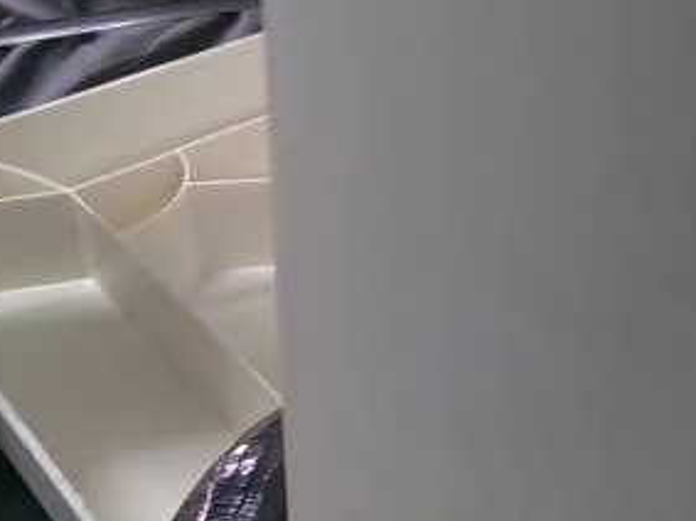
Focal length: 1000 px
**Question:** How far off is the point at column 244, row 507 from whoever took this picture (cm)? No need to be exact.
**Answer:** 7 cm

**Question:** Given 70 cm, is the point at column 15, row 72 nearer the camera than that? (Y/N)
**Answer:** Y

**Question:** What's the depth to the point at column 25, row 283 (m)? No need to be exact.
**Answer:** 0.29 m

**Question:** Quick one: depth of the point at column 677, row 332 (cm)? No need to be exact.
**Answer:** 5 cm

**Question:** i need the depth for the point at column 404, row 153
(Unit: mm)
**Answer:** 53 mm

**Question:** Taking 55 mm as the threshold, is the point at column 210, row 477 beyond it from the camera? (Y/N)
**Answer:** Y

